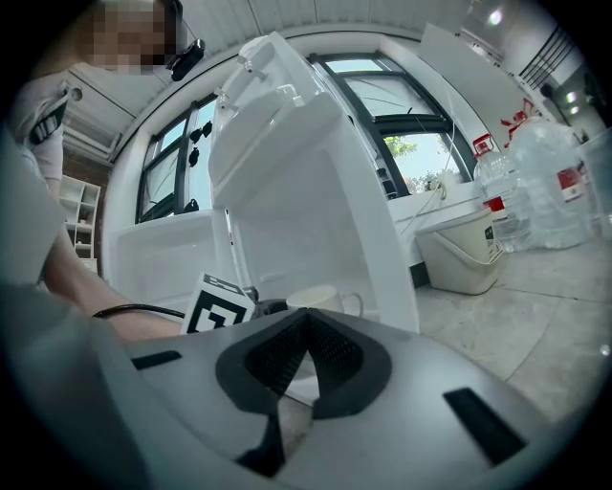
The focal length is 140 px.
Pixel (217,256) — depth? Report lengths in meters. I'd say 0.270 metres.
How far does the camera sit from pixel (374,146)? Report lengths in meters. That's 0.861 metres.
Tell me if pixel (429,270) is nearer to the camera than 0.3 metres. No
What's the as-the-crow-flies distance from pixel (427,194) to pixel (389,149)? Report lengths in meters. Roughly 0.538 metres.
